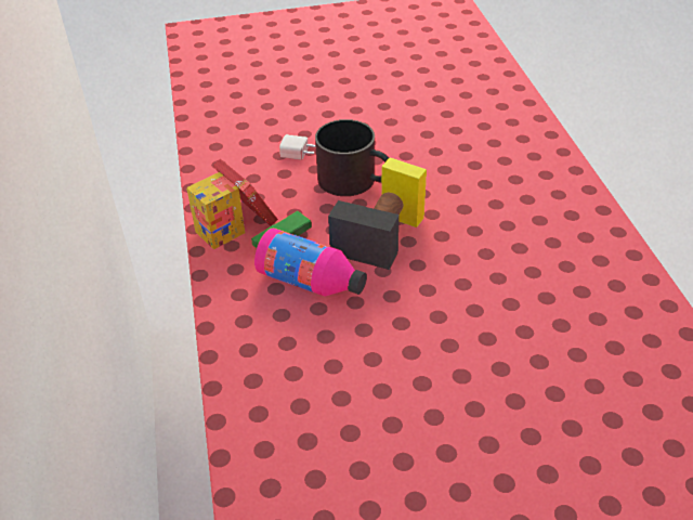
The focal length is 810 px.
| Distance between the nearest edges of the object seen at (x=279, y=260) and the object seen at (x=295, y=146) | 0.215 metres |
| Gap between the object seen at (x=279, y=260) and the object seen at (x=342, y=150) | 0.146 metres |
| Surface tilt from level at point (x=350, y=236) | 90° |
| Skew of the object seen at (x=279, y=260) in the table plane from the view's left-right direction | 27° |
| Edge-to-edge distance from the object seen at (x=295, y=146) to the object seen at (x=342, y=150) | 0.026 metres |
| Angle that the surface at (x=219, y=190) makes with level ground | 1° |
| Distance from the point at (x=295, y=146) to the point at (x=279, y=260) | 0.290 metres |
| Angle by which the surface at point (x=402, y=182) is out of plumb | 0° |
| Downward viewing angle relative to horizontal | 44° |
